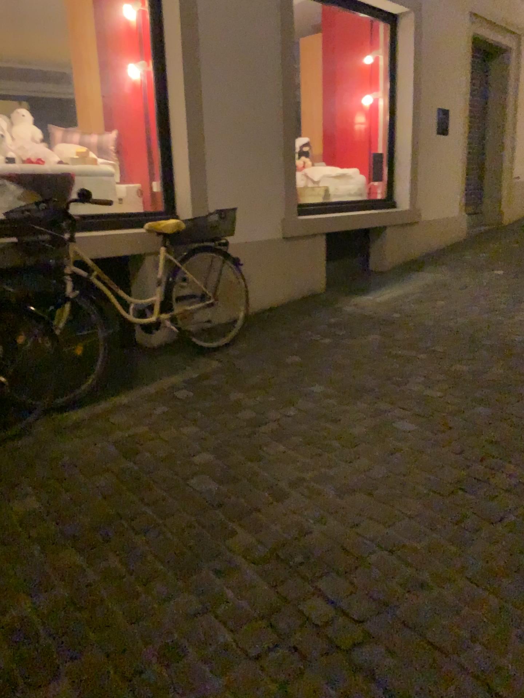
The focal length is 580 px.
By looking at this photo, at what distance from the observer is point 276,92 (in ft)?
15.1

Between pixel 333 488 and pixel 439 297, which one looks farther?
pixel 439 297

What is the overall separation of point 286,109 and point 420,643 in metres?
4.12

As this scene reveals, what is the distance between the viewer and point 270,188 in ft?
15.6

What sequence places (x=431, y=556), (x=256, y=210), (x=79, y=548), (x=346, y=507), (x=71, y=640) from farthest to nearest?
(x=256, y=210) > (x=346, y=507) > (x=79, y=548) > (x=431, y=556) > (x=71, y=640)

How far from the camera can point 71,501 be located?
7.72ft

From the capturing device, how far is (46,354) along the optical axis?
3.60 m

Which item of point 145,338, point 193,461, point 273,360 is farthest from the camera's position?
point 145,338

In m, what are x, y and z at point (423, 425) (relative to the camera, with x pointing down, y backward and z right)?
(0.41, -2.82, 0.78)

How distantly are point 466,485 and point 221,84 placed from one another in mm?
3252

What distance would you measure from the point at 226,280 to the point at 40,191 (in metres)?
1.54

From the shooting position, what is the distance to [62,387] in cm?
341

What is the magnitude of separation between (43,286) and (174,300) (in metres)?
1.44

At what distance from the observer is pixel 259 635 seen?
1.68 meters

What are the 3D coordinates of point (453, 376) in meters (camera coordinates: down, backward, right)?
(0.20, -3.35, 1.10)

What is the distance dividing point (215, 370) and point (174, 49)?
2218 millimetres

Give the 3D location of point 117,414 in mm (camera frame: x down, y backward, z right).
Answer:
(389, -3105, -763)

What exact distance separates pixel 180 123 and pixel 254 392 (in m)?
2.03

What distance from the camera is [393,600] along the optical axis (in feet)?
5.85

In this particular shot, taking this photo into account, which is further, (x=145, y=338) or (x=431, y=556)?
(x=145, y=338)

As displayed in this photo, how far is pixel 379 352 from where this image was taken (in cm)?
378

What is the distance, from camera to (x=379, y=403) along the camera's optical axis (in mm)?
3066

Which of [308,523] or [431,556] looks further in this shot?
[308,523]
